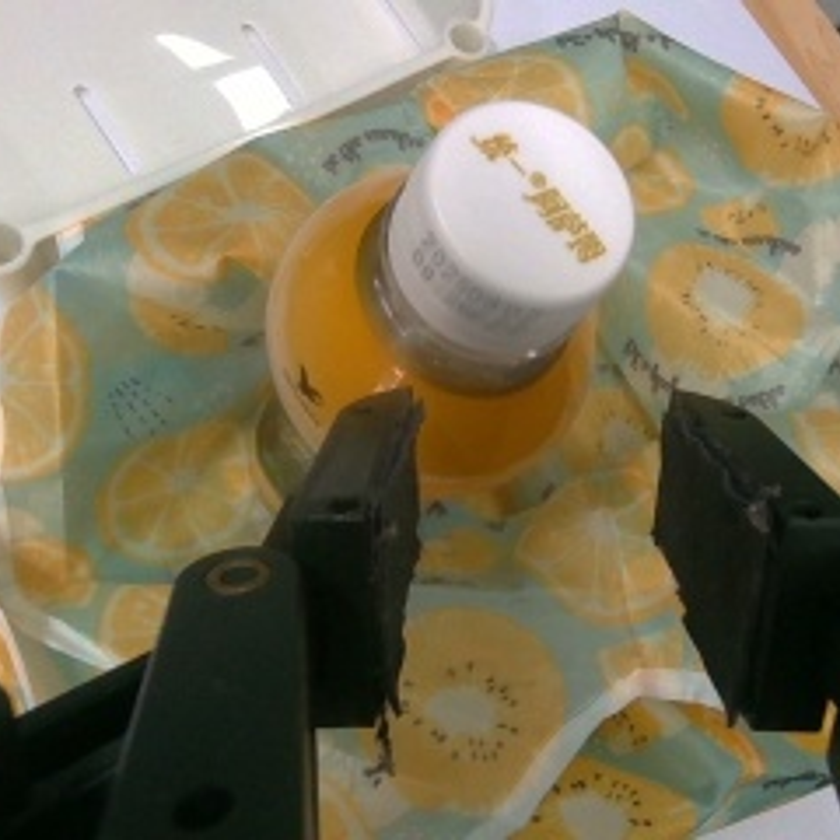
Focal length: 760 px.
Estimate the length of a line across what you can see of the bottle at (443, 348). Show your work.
Actual size ≈ 5.6 cm
Endpoints: (440, 495), (449, 124)
Apparent size = √((449 - 440)² + (495 - 124)²) = 371 px
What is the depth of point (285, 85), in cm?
27.1
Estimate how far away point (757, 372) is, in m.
0.217
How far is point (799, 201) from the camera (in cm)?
22.8
